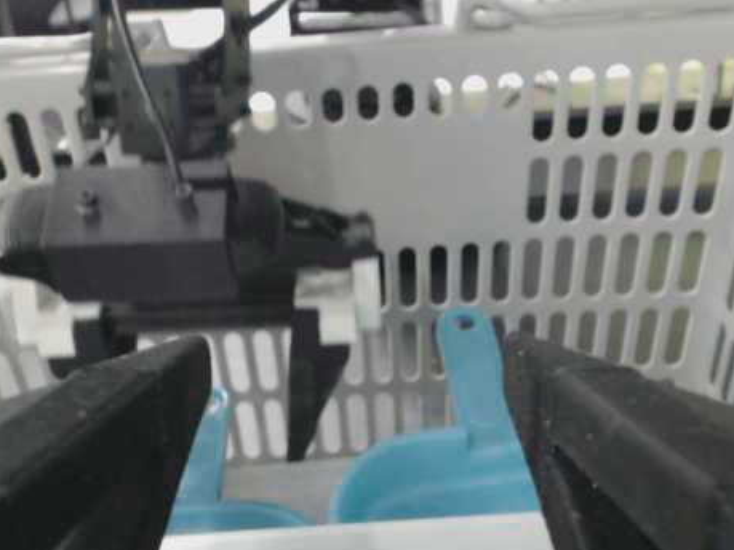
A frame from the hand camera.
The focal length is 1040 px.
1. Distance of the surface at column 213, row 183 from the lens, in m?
It's roughly 0.340 metres from the lens.
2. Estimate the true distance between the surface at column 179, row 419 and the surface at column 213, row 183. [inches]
8.2 inches
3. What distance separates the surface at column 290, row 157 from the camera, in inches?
18.3 inches or so.
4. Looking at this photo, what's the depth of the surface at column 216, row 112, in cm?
Estimated at 34.2 centimetres.
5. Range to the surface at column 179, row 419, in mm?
139 millimetres or so.
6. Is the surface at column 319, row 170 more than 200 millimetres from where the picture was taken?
Yes
